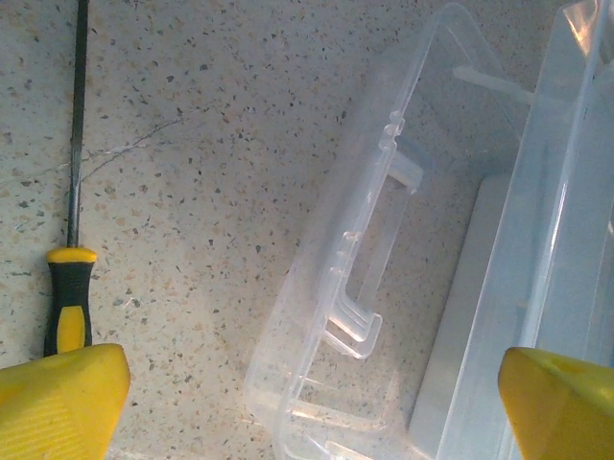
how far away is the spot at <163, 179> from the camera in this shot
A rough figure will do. Depth: 0.17 meters.
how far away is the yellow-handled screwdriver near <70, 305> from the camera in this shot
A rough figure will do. Depth: 0.14 meters.
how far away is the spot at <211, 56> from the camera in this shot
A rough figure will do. Depth: 0.19 meters.
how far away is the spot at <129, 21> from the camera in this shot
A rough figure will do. Depth: 0.16 meters.
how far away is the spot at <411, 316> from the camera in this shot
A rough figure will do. Depth: 0.29 meters.
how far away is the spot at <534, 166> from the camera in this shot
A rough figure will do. Depth: 0.15 meters.
